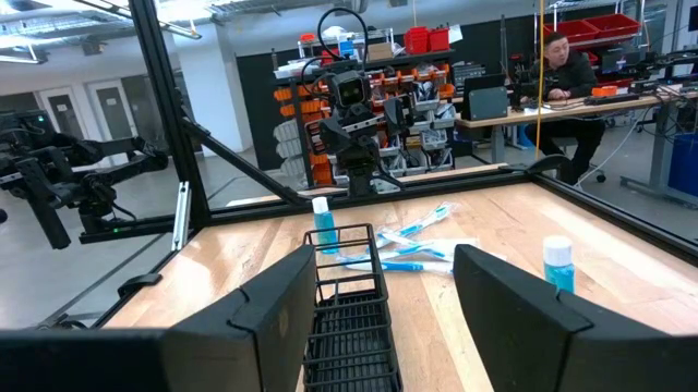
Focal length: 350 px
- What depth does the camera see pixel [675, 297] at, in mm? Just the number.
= 346
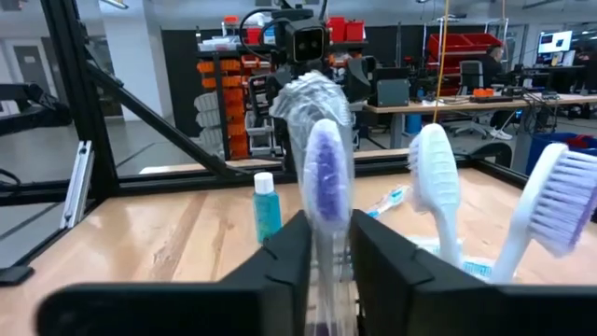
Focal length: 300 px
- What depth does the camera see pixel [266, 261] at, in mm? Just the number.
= 66
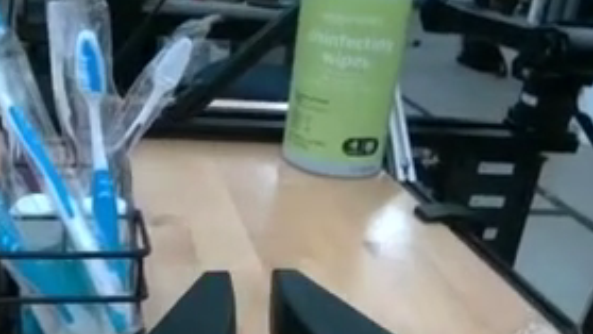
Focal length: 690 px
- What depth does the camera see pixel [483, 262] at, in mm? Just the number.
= 577
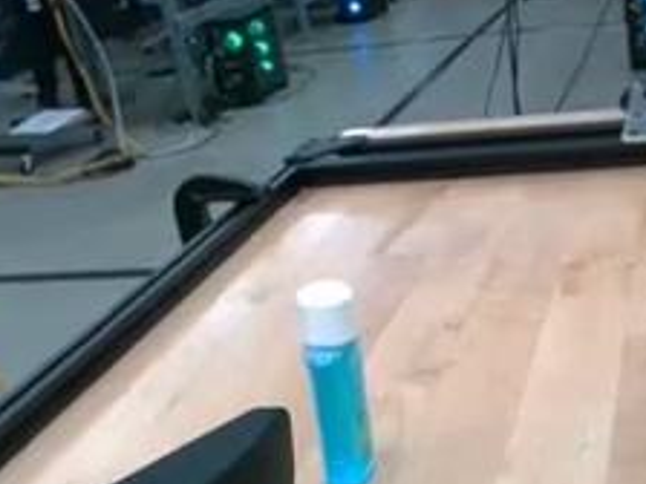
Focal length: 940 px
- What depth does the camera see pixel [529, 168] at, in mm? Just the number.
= 757
